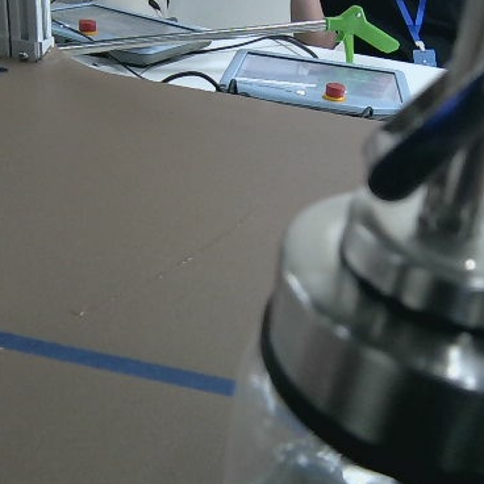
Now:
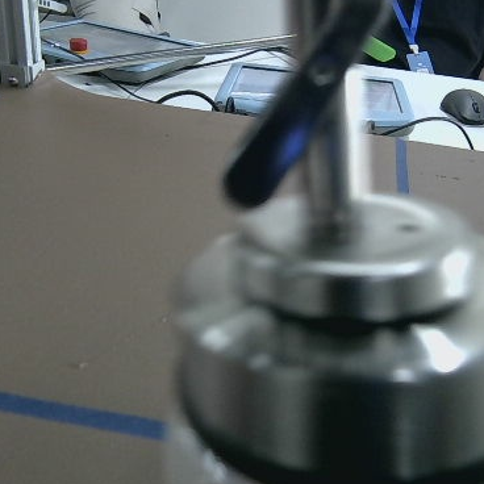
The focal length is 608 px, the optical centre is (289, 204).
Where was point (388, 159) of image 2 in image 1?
hidden
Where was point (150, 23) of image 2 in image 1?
[158, 8]
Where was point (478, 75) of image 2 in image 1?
hidden
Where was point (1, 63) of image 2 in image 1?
[13, 38]
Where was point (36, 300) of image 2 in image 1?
[41, 255]
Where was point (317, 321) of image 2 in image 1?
moved
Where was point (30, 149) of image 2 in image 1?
[39, 119]
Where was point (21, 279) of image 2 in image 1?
[28, 236]
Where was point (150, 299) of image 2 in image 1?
[148, 258]
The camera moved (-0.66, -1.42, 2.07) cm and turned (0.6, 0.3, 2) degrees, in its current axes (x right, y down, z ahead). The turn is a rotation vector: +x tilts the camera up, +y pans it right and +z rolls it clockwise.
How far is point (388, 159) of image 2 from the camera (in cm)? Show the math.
Same point in image 1: hidden, so can't triangulate
Depth by eye ≈ 56.2 cm
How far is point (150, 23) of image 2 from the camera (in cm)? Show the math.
Same point in image 1: (158, 8)
Lens distortion: small
Without the rotation = (158, 8) rotated by (-0.6, -0.3, -2) degrees = (148, 20)
Shift in y = 20 - 23 = -3 px, too small to triangulate
Depth by eye ≈ 145.9 cm
